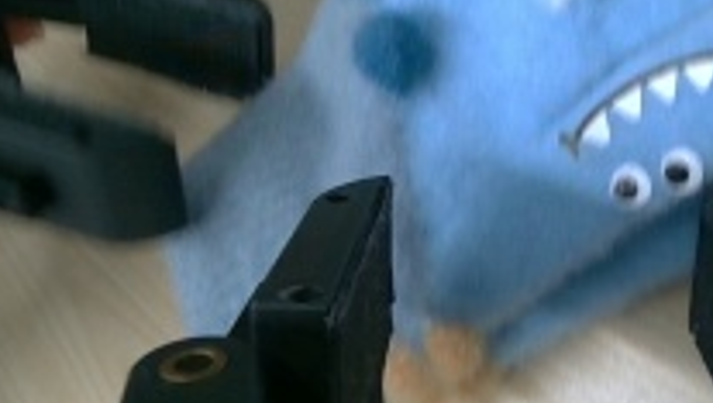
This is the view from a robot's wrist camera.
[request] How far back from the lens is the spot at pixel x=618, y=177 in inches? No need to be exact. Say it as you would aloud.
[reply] Four inches.
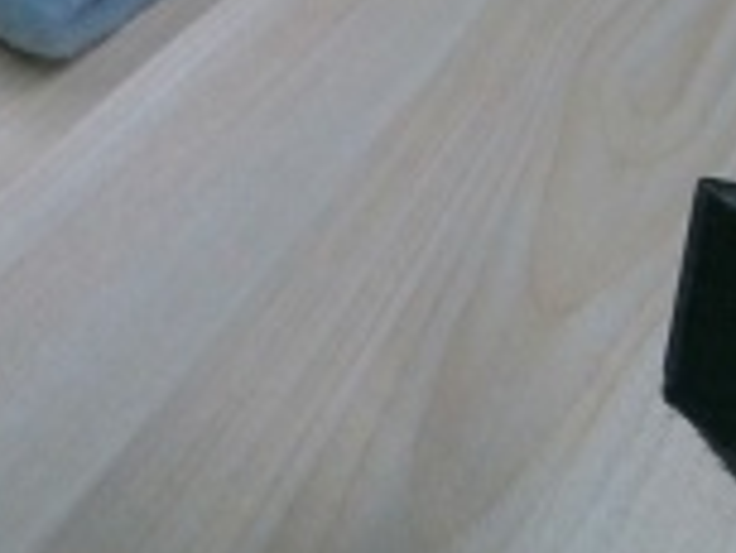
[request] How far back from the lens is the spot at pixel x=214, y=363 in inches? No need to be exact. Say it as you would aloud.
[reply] Six inches.
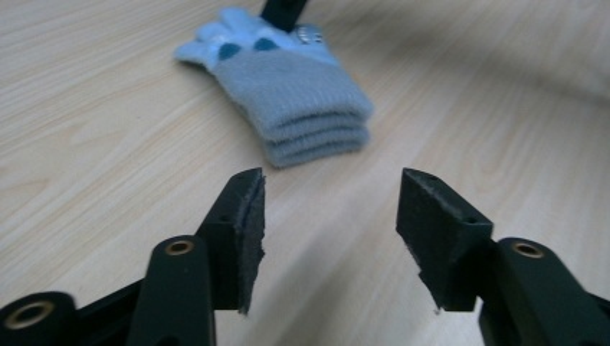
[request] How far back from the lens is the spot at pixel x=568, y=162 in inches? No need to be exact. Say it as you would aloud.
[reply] Seven inches.
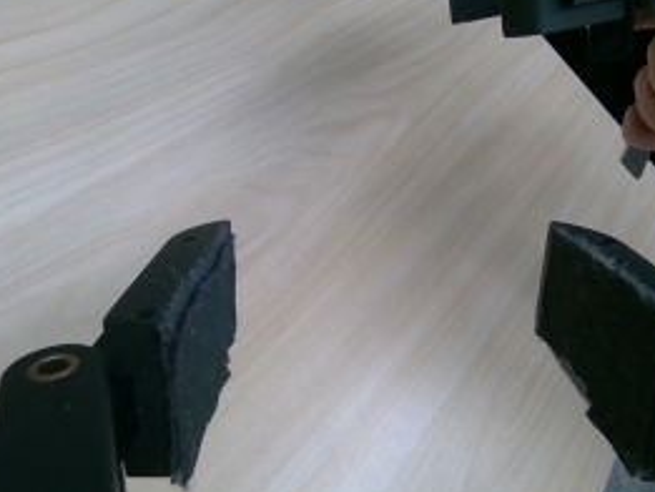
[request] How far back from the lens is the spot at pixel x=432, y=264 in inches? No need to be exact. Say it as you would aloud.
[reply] Twelve inches.
